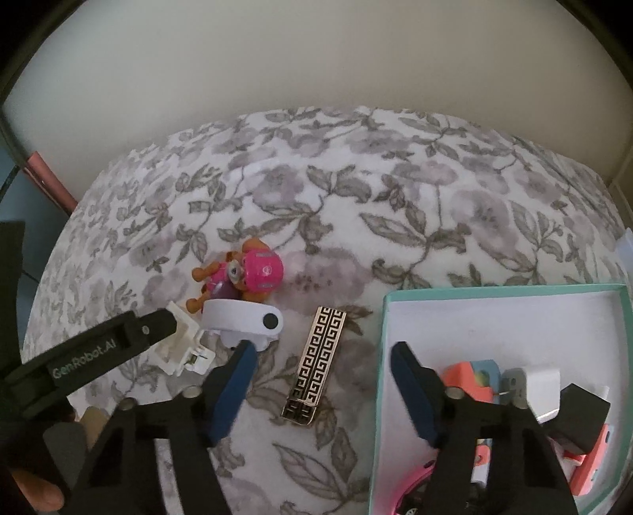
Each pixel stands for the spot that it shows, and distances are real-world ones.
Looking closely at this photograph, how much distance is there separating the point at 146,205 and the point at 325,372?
34.9 cm

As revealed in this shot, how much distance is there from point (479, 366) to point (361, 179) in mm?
188

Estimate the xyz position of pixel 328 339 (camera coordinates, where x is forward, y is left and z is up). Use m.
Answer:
(0.152, -0.005, -0.038)

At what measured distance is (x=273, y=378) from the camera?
0.524ft

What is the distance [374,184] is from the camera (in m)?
0.214

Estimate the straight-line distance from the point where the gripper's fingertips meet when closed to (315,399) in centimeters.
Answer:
3.8

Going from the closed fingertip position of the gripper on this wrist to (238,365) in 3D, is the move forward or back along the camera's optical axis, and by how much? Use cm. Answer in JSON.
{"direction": "back", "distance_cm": 4.1}

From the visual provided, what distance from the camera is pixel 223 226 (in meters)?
0.229

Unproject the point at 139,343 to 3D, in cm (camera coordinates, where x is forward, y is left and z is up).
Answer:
(9.1, 8.8, -3.1)

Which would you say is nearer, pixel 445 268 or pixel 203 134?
pixel 445 268

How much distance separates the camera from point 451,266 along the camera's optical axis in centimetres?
17.2

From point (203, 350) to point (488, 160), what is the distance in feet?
1.168

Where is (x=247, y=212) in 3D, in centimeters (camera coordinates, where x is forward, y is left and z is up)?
(23.0, 7.4, 6.7)

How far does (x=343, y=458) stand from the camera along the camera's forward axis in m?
0.129

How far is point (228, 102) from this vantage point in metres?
0.350

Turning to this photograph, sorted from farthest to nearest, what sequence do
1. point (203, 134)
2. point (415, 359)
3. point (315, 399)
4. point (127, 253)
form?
point (203, 134) > point (127, 253) > point (315, 399) > point (415, 359)

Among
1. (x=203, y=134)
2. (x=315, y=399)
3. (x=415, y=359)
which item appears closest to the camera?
(x=415, y=359)

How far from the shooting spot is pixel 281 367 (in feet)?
0.533

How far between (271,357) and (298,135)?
0.270 meters

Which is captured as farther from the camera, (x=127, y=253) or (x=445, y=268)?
(x=127, y=253)

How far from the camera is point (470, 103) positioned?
0.255 meters

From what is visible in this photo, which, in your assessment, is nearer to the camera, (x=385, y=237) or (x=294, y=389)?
(x=294, y=389)

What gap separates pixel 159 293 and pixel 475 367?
276mm

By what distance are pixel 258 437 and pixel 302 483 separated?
4.6cm

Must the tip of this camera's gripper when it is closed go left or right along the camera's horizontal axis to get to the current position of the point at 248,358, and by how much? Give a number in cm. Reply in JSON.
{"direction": "left", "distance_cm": 3.3}

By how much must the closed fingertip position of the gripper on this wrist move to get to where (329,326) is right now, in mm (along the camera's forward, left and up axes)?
(26, -4, 6)

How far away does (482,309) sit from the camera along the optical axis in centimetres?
14.9
